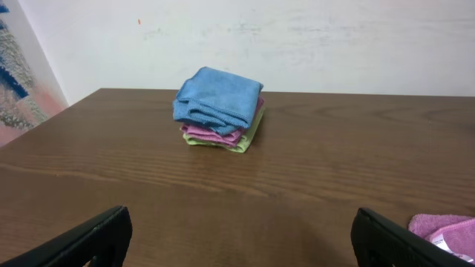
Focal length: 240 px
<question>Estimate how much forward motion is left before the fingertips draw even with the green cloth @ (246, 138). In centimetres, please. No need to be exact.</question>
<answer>About 29 centimetres.</answer>
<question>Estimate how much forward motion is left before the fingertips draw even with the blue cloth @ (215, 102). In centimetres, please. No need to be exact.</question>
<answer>About 29 centimetres.</answer>
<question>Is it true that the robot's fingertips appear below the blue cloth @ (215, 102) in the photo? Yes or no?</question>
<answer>Yes.</answer>
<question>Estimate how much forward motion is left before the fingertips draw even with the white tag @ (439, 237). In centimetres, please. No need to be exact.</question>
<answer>About 11 centimetres.</answer>
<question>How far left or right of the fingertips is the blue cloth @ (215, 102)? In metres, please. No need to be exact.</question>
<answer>Left 0.04 metres.</answer>
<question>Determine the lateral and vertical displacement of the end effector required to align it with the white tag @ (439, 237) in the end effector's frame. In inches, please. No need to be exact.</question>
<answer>Right 8 inches / down 5 inches.</answer>
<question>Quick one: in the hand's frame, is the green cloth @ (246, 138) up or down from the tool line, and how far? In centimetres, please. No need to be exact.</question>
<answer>Down 11 centimetres.</answer>
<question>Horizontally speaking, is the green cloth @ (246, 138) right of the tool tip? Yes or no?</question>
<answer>Yes.</answer>
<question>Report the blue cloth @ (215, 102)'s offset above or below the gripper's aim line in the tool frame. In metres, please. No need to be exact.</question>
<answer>Down 0.05 metres.</answer>
